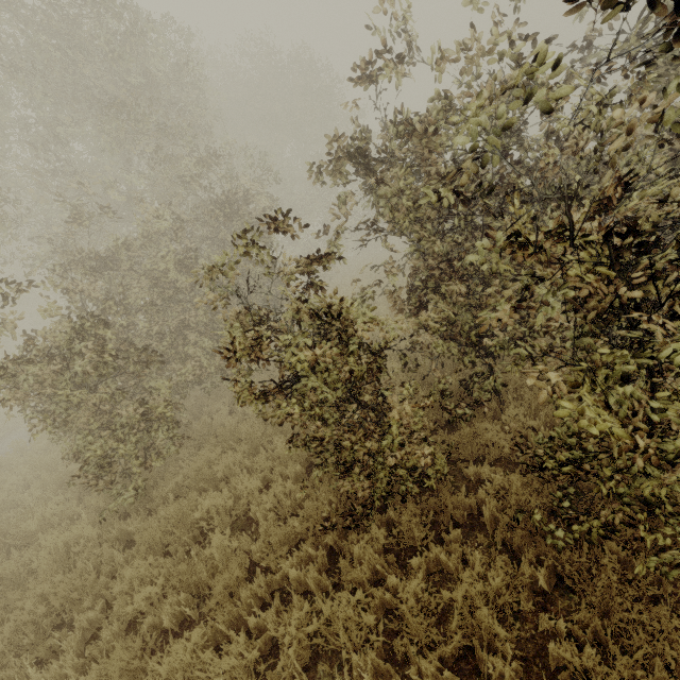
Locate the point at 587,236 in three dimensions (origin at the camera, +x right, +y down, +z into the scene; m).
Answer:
(1.41, -0.59, 1.94)

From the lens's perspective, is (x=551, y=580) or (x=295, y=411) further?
(x=551, y=580)

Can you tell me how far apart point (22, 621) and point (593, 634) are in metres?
6.70

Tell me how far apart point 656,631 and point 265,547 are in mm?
4189

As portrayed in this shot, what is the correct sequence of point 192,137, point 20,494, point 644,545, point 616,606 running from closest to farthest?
point 616,606, point 644,545, point 20,494, point 192,137

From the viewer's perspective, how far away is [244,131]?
21.6m

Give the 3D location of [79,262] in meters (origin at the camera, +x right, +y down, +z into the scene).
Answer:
(-5.85, -1.73, 7.62)

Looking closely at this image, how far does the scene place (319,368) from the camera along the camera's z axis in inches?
115

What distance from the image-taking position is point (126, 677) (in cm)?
354

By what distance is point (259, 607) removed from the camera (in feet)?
13.7

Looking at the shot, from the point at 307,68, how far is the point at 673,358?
2705 cm

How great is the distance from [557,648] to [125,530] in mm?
6420

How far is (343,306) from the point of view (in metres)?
2.69

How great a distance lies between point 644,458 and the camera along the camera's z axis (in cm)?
146

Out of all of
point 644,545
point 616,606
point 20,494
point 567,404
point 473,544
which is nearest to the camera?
point 567,404

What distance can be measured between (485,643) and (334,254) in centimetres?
376

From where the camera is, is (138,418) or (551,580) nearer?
(551,580)

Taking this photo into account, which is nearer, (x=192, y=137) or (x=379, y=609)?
(x=379, y=609)

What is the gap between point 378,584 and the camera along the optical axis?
13.1 ft

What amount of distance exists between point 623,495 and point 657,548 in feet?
4.63

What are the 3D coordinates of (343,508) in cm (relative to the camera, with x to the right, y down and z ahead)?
(5, 246, 497)

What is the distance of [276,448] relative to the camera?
6.70 meters

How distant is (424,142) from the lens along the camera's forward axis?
160 inches
